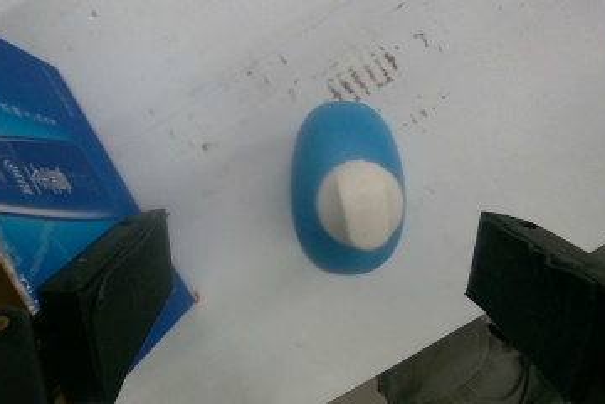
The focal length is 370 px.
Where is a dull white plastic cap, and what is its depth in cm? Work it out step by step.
Location: (360, 204)
Edge pixels: (319, 187), (399, 219)
Size in pixels = sqrt((399 - 319)^2 + (219 - 187)^2) = 86 px
Actual size ≈ 3.2 cm
Distance = focal length * actual size / size in pixels = 370 * 3.2 / 86 = 13.8 cm
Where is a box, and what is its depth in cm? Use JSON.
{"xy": [27, 177], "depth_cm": 20.5}
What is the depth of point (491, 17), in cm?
31.9
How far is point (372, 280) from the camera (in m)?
0.329
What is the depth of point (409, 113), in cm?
32.3
